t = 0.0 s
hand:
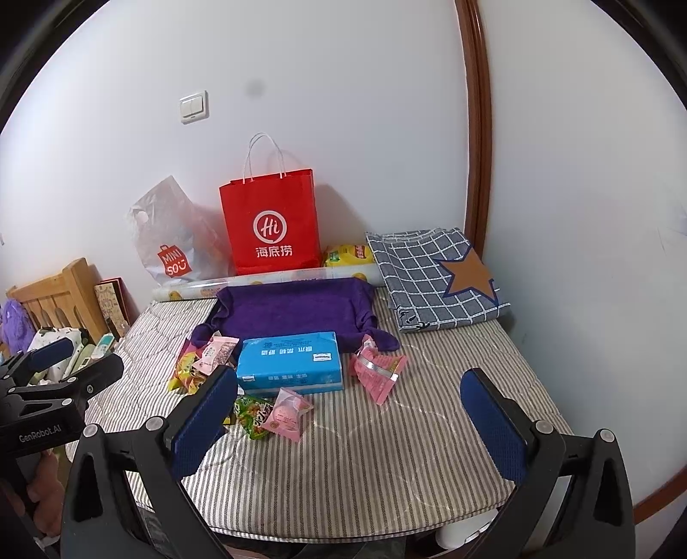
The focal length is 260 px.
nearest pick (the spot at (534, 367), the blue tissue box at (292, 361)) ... the blue tissue box at (292, 361)
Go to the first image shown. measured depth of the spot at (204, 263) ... 24.1 inches
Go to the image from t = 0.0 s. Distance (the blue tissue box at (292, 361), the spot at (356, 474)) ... 7.1 inches
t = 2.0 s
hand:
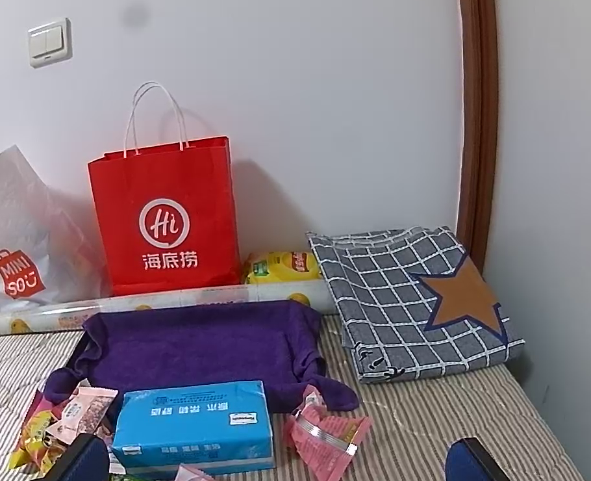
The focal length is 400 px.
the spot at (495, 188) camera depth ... 28.3 inches
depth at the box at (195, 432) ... 13.0 inches
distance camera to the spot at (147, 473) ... 12.7 inches
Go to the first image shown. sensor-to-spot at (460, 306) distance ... 20.7 inches
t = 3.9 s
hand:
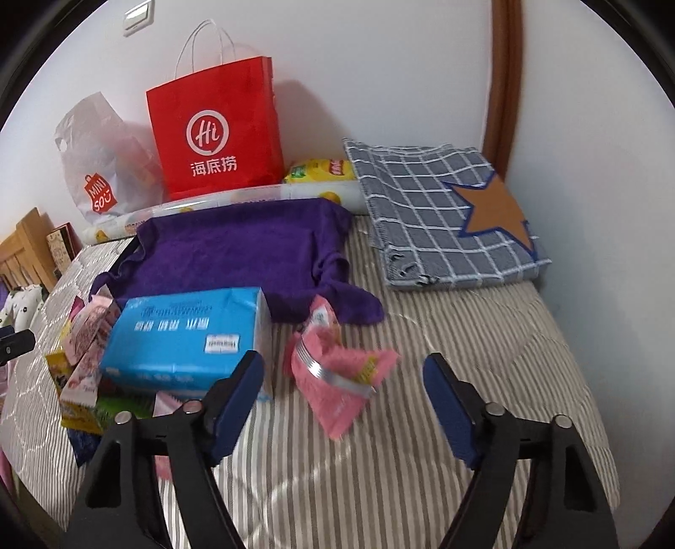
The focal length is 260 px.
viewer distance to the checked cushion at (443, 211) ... 13.9 inches
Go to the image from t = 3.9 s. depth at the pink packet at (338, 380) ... 6.6 inches
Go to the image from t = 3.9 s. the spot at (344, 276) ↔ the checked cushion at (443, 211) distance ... 7.6 inches
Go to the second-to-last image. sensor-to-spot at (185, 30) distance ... 25.0 inches
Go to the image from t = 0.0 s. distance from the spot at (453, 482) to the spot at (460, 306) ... 14.3 inches
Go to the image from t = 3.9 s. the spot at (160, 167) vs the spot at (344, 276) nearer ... the spot at (344, 276)
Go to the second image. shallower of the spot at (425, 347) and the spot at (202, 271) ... the spot at (425, 347)
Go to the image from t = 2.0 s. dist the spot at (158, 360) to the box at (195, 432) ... 8.7 inches
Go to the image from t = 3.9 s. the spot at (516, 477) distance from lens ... 5.3 inches
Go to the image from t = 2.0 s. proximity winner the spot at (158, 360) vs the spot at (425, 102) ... the spot at (158, 360)
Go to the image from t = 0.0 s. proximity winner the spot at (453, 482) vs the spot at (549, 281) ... the spot at (453, 482)
